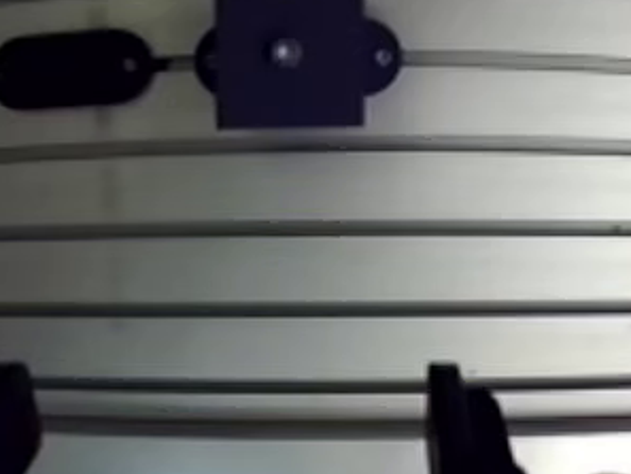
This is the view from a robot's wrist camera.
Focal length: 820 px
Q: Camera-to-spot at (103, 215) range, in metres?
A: approximately 0.492 m
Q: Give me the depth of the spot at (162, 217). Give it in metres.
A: approximately 0.490 m
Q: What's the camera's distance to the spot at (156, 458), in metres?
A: approximately 0.506 m
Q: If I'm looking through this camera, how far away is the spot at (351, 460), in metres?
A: approximately 0.497 m
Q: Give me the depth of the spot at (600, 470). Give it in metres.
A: approximately 0.491 m
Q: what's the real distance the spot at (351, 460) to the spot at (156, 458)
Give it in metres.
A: approximately 0.126 m
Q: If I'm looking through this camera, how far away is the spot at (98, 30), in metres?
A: approximately 0.467 m
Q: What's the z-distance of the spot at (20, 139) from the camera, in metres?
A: approximately 0.486 m
